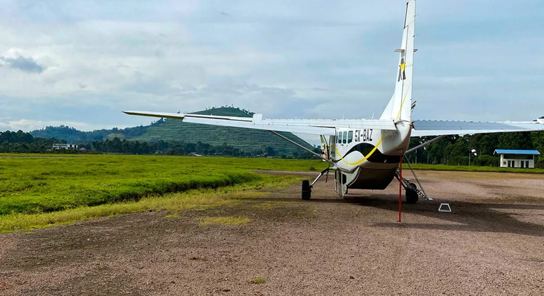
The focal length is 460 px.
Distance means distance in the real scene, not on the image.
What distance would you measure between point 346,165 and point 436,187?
12327 millimetres

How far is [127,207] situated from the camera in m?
15.4

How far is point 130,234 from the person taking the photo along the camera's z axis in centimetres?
1034

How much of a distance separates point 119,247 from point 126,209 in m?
6.36

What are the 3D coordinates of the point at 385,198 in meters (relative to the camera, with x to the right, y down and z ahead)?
(4.87, 2.18, 19.94)

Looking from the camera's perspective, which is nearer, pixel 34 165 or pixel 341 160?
pixel 341 160

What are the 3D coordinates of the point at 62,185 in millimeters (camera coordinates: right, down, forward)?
(-9062, 1622, 20031)

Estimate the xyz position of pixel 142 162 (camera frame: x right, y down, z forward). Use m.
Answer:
(-15.13, 1.65, 54.03)

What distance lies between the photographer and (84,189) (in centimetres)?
1842

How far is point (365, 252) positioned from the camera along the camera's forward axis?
8.46 metres

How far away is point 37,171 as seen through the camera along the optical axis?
27203mm

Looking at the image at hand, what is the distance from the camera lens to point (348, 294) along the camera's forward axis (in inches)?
226

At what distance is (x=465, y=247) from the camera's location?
909 centimetres

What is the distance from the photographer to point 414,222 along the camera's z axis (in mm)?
12734

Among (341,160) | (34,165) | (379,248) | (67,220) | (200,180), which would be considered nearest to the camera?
(379,248)

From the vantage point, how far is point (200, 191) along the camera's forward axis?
23.3m

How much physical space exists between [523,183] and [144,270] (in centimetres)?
3319

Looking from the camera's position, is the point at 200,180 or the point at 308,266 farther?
the point at 200,180

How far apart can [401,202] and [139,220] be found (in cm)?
1017

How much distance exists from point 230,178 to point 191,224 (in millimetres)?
17995

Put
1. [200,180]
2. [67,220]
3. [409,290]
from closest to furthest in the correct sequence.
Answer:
1. [409,290]
2. [67,220]
3. [200,180]

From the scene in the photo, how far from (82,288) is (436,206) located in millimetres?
13700
